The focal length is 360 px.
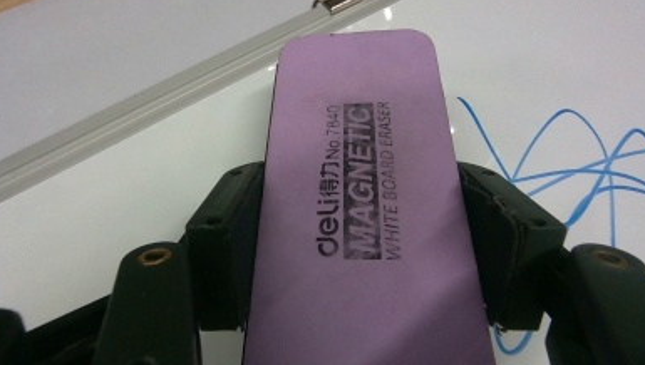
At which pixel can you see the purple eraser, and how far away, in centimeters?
(366, 211), 8.3 centimeters

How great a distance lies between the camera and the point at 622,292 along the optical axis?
0.182ft

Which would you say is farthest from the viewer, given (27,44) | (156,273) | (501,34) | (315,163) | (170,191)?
(27,44)

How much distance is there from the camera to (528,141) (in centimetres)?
13.5

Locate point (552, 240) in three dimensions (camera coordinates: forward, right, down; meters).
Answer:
(0.066, 0.042, 0.010)

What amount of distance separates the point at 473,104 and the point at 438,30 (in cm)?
4.2

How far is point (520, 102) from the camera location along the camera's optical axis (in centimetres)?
14.3

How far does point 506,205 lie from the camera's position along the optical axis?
72 millimetres

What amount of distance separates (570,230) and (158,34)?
0.640ft

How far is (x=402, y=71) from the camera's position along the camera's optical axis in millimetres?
101

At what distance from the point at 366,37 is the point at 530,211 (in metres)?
0.067

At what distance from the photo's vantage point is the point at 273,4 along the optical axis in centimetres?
18.4

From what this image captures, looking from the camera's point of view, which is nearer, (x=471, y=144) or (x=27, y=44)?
(x=471, y=144)

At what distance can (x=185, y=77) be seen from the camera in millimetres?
154

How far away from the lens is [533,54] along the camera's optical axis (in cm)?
15.4

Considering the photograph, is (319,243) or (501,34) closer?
(319,243)

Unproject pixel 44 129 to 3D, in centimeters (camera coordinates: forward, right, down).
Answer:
(15.5, -12.0, -2.3)

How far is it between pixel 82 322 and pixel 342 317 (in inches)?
1.83
